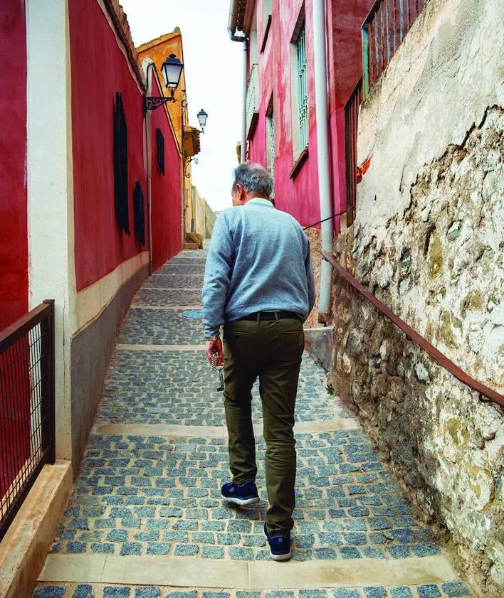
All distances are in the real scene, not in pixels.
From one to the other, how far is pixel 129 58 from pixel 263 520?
6789mm

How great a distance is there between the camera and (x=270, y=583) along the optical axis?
2432 mm

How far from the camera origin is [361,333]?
13.2 feet

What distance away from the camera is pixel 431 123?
298 cm

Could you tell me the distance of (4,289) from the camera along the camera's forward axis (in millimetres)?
3436

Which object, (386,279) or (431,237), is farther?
(386,279)

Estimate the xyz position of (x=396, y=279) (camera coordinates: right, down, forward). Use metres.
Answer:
(0.91, -0.12, 3.42)

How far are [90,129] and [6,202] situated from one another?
3.55 feet

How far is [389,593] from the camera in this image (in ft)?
7.72

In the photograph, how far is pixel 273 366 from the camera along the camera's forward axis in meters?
2.74

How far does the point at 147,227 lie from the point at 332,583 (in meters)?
9.33

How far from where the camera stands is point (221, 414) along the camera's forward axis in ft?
14.3

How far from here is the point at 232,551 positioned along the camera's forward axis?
8.74ft

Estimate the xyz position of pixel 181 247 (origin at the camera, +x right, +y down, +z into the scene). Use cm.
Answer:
(-268, -194, 2070)

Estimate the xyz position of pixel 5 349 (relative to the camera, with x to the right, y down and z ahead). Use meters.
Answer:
(-1.05, 0.22, 2.33)

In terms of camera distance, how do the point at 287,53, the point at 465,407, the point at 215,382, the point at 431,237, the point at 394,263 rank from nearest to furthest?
the point at 465,407 → the point at 431,237 → the point at 394,263 → the point at 215,382 → the point at 287,53

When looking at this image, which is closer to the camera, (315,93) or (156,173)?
(315,93)

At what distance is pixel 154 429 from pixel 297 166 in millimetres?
4403

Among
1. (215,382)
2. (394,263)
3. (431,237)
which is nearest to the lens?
(431,237)

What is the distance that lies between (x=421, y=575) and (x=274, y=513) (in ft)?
2.32

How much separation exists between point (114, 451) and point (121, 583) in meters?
1.30

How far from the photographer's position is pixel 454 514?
2.50 metres

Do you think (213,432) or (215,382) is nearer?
(213,432)
